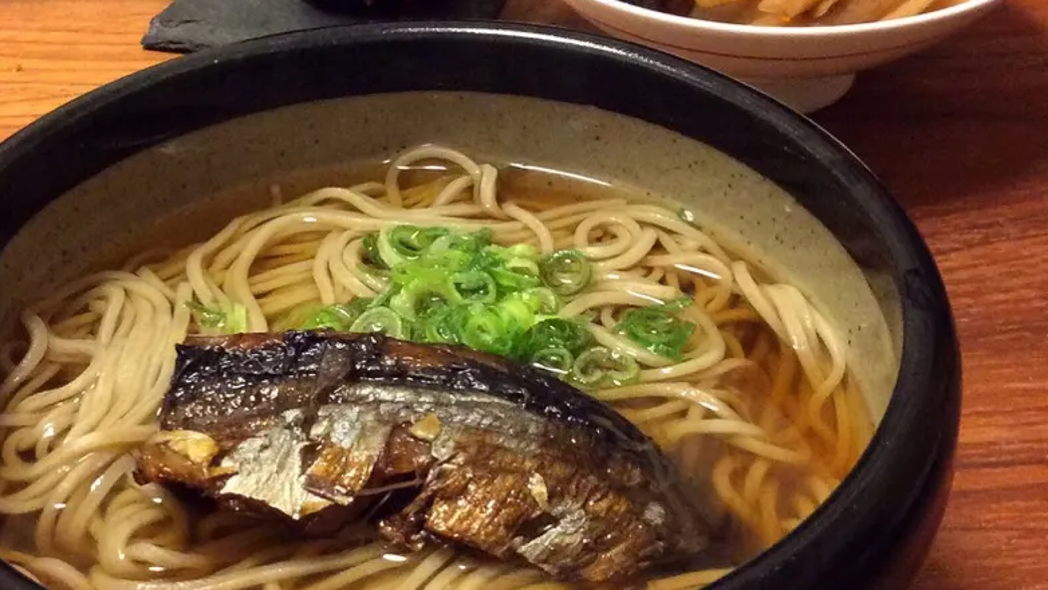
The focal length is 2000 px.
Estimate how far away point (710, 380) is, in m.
0.428
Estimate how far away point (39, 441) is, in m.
0.409
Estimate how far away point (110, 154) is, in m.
0.409
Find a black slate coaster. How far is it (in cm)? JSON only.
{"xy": [274, 4], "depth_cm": 54.8}
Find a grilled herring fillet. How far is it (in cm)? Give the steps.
Pixel: (422, 452)
Edge pixels: (165, 400), (708, 524)
Size in the image = √((708 - 165)² + (524 - 400)²) = 557 px
True size ≈ 10.5 cm
Distance from the camera = focal length × true size / size in the image = 2000 × 10.5 / 557 = 37.7 cm
